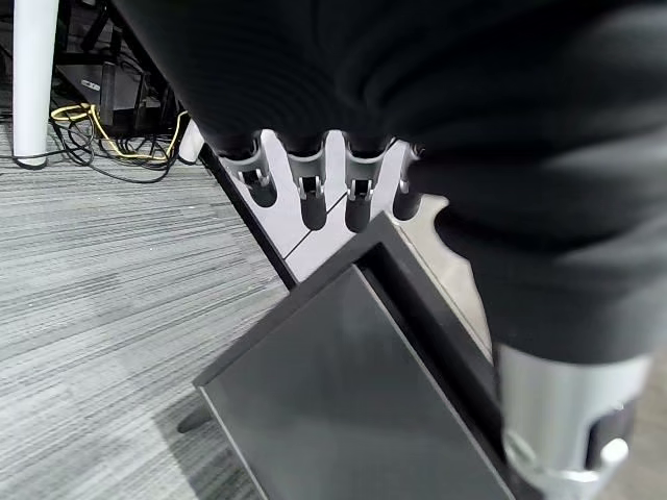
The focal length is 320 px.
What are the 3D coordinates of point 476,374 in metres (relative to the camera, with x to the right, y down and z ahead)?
(0.092, 0.069, 0.210)

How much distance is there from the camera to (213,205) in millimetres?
838

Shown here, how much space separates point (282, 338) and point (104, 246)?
1.755 feet

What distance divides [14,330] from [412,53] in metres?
0.69

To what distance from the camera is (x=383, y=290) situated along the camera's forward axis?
0.24 metres

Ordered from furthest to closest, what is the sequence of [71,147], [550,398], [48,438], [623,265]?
[71,147], [48,438], [550,398], [623,265]

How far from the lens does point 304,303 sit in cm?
28.4

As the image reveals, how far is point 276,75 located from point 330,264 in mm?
202

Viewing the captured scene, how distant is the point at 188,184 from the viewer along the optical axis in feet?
2.69

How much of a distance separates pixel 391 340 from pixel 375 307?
1.06 inches

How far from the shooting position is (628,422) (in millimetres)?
76

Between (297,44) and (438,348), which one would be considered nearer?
(297,44)

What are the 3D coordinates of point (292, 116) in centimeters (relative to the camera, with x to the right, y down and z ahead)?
(-1.0, -3.5, 7.3)

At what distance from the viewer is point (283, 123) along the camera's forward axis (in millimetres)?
76

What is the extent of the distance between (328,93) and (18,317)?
0.68 meters

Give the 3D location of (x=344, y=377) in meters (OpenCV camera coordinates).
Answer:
(0.006, 0.093, 0.275)

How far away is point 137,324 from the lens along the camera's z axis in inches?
23.82

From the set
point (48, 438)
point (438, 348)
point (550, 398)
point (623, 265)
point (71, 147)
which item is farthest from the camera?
point (71, 147)

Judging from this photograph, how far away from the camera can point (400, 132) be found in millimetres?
64

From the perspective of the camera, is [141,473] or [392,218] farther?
[141,473]

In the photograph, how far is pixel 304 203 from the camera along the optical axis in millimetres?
163

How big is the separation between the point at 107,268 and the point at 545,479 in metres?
0.74
